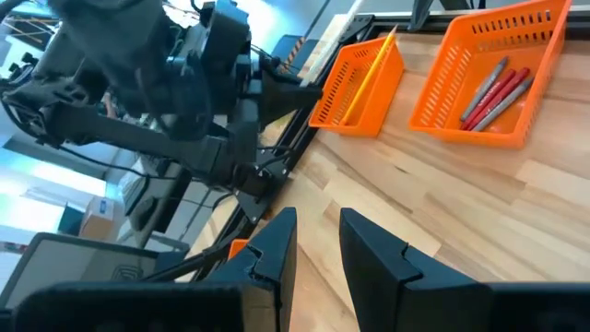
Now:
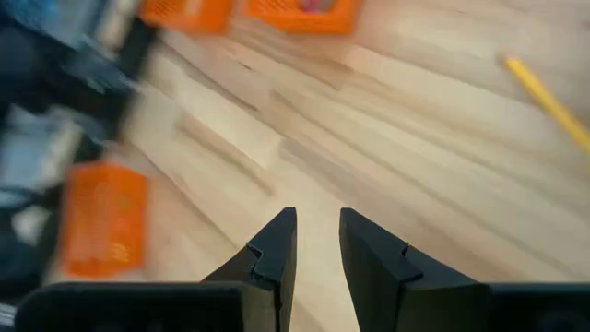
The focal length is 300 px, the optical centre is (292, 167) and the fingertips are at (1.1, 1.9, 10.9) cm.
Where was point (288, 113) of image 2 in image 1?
[448, 221]
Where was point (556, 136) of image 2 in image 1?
out of view
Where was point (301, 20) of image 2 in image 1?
[472, 137]
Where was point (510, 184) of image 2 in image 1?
out of view
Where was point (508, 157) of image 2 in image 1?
out of view
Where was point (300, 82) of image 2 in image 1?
[463, 191]
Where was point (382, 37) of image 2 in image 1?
[564, 155]
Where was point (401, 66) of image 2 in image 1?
out of view
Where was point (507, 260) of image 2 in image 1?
out of view
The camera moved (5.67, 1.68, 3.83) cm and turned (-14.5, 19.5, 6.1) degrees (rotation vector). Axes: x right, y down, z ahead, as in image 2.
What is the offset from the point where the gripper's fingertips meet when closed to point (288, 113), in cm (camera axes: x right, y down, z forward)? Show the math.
Same point in image 1: (448, 221)
Lens distortion: small
With the camera's turn undone = (448, 221) rotated by (14.5, -19.5, -6.1) degrees = (334, 132)
Disparity in x = 334 - 288 = 46 px
Pixels from centre = 334 - 292 = 42 px
Depth = (focal length * move right - pixels from centre * move ahead) / disparity = (300 * 5.67 - 42 * 3.83) / 46 = (1701 - 160.86) / 46 = 1540.14 / 46 = 33.5 cm
Right of the camera = (x - centre x) * depth / focal length = (288 - 292) * 33.5 / 300 = -0.4 cm
Down from the camera = (y - centre y) * depth / focal length = (113 - 167) * 33.5 / 300 = -6.0 cm
Offset = (right, down, depth) - fingertips = (-0.4, -6.0, 33.5) - (1.1, 1.9, 10.9) = (-1.5, -7.9, 22.6) cm
Between the fingers? no
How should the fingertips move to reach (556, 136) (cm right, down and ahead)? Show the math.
Same point in image 1: out of view, so can't triangulate
Estimated depth ~ 21.5 cm
Right of the camera ~ 19.1 cm
Down from the camera ~ -2.3 cm
Offset = (right, down, depth) - fingertips = (19.1, -2.3, 21.5) - (1.1, 1.9, 10.9) = (18.0, -4.2, 10.6) cm
Between the fingers? no
